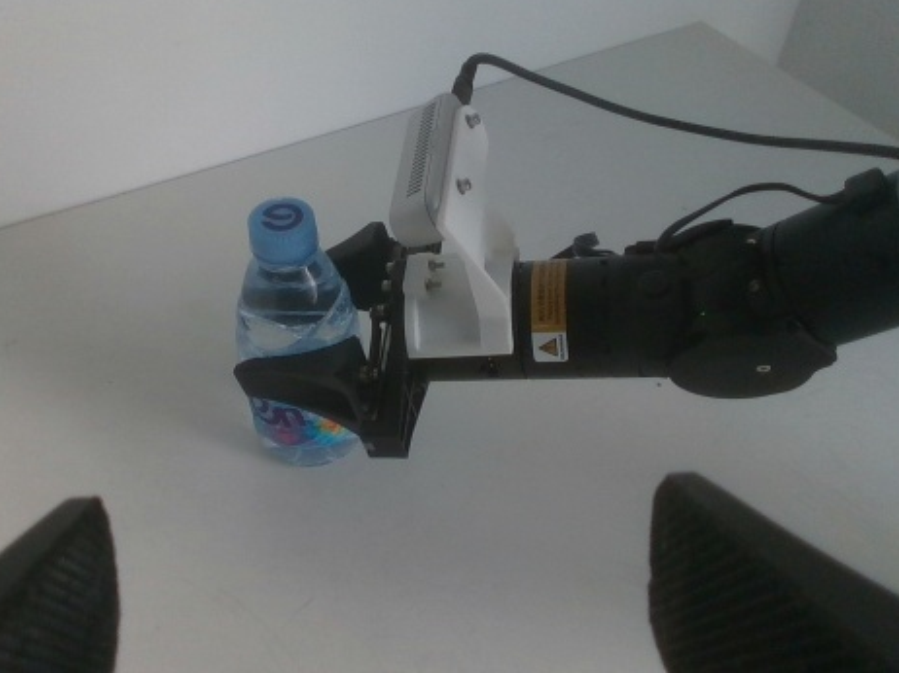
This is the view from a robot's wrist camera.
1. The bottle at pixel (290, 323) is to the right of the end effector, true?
nope
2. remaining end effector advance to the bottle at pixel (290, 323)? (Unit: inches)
Around 11.4 in forward.
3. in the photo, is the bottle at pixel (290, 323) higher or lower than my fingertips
In the photo, the bottle at pixel (290, 323) appears higher than the fingertips.
